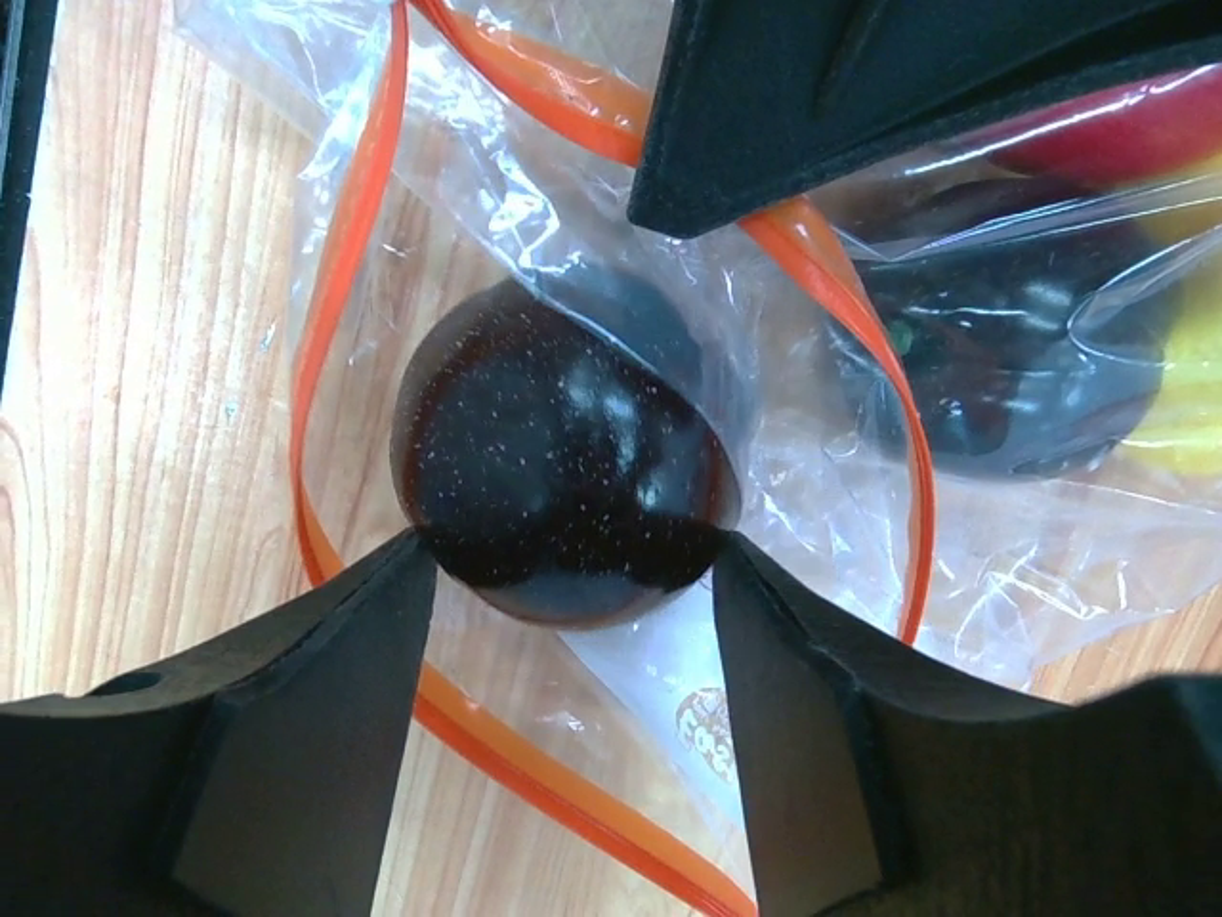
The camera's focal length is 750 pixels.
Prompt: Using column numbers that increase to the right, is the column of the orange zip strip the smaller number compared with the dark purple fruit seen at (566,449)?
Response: yes

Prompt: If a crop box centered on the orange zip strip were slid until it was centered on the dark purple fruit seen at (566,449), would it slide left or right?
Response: right

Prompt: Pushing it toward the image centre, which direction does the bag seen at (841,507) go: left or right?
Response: left

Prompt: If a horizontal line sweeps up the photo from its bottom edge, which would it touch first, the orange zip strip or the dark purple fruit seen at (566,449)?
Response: the dark purple fruit

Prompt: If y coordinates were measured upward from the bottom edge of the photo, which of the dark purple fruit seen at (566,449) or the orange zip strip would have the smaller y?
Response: the dark purple fruit

